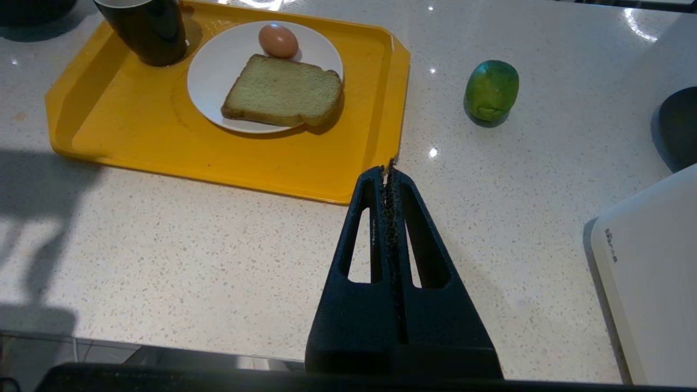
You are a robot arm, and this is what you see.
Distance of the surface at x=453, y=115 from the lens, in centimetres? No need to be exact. 46 centimetres
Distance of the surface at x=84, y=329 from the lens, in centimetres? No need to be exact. 33 centimetres
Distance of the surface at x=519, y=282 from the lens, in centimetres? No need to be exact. 36 centimetres
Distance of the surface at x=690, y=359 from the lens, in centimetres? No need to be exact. 26 centimetres
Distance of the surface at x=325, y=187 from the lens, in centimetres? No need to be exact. 41 centimetres
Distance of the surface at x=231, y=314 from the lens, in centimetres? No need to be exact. 34 centimetres
